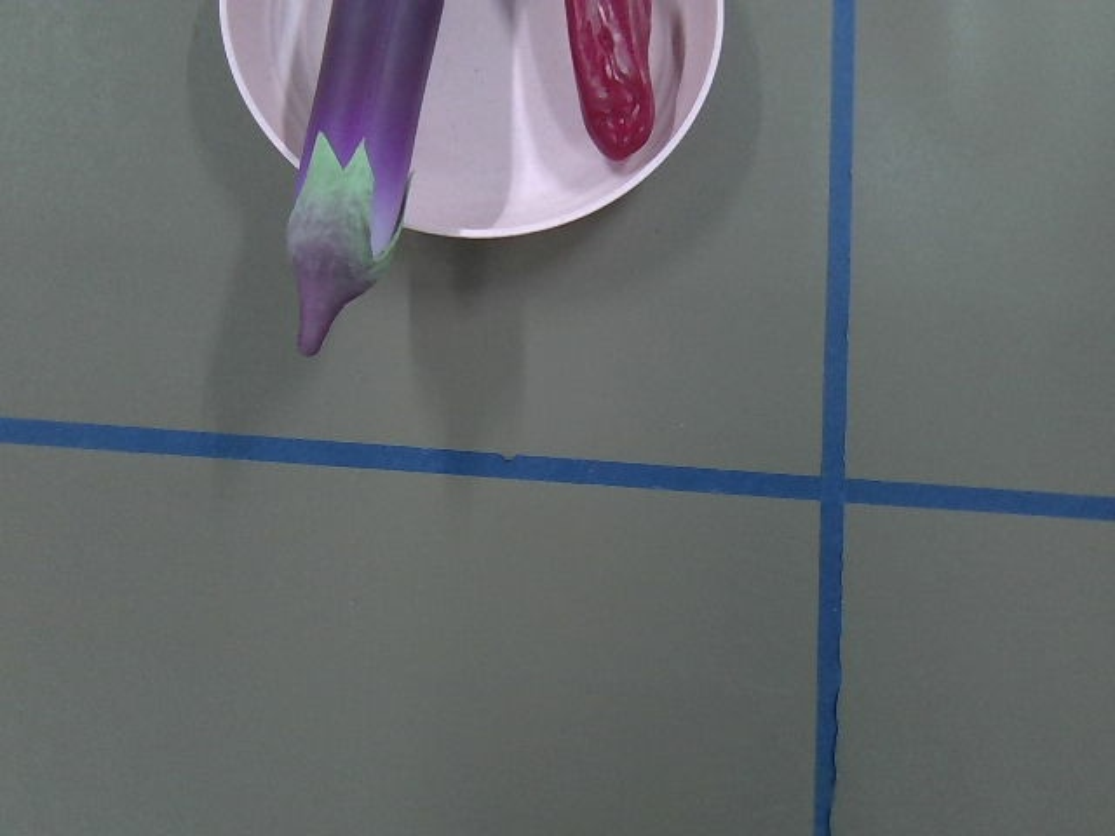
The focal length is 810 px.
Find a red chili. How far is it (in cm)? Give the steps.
Pixel: (610, 30)
Edges: (577, 80), (649, 78)
Size in pixels = √((649 - 577)² + (80 - 78)²) = 72 px
Physical size ≈ 2.8 cm
Depth = focal length · physical size / size in pixels = 810 · 2.8 / 72 = 31.5 cm
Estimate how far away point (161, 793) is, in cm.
30.5
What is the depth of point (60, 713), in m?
0.31
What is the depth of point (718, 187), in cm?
34.5
